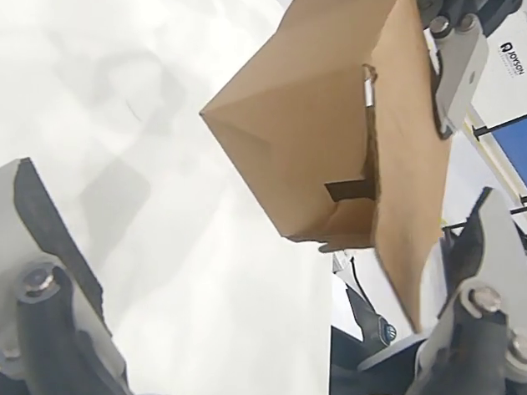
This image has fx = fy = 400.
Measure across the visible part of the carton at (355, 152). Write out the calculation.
Real span: about 8.7 cm
Endpoints: (245, 182), (438, 130)
Span in pixels = sqrt((438 - 245)^2 + (182 - 130)^2) = 200 px
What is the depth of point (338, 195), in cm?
16.7
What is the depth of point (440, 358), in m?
0.07
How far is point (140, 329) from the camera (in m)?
0.28
